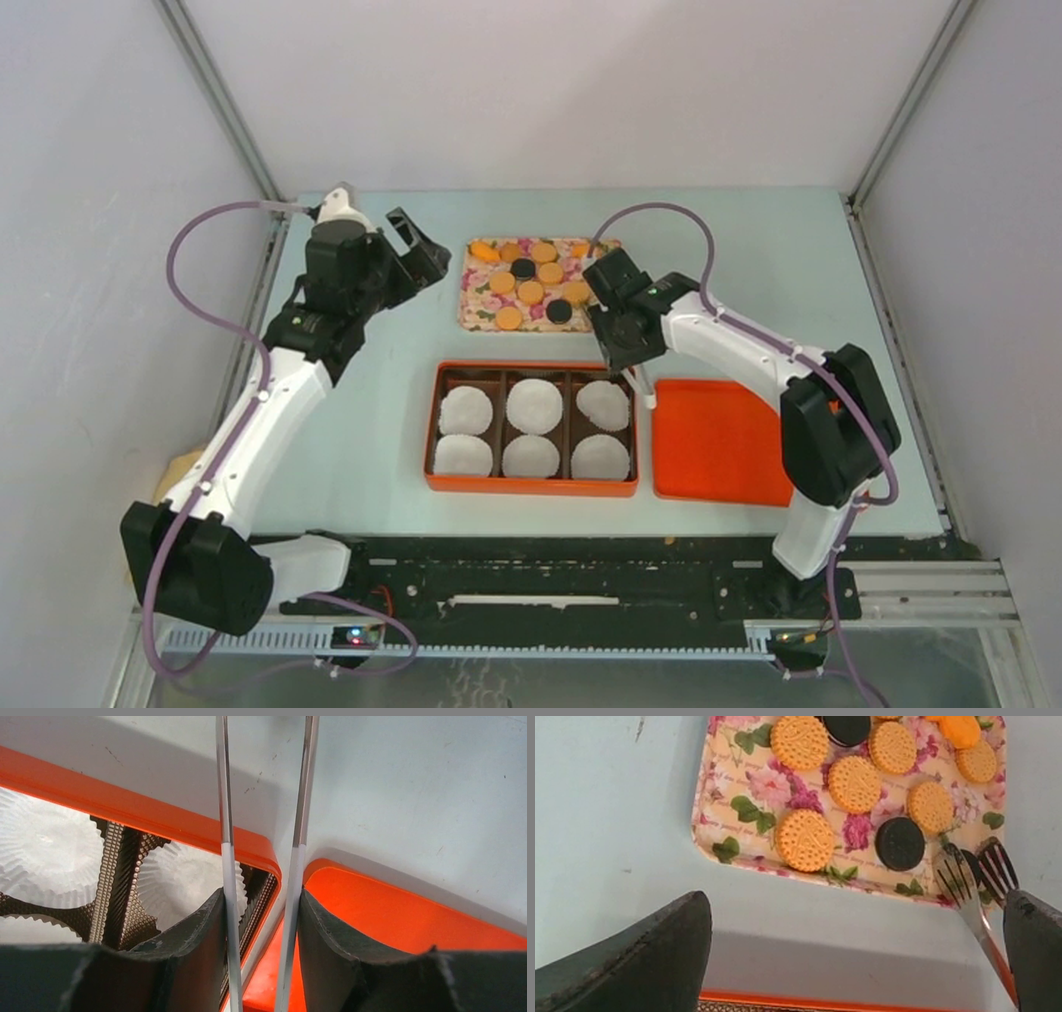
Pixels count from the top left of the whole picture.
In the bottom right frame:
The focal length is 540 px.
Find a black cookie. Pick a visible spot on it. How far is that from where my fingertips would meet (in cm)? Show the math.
Where the fingertips would meet: at (856, 903), depth ~ 14.9 cm
Black cookie: at (901, 842), depth ~ 45.9 cm
Ahead = object depth - fingertip depth = 45.9 - 14.9 = 31.0 cm
Right of the fingertips ~ 3.4 cm
Down from the fingertips ~ -1.5 cm
Straight-line distance = sqrt(ahead**2 + right**2 + down**2) = sqrt(31.0**2 + 3.4**2 + (-1.5)**2) = 31.2 cm
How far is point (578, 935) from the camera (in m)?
0.331
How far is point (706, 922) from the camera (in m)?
0.145
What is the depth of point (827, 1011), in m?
0.361
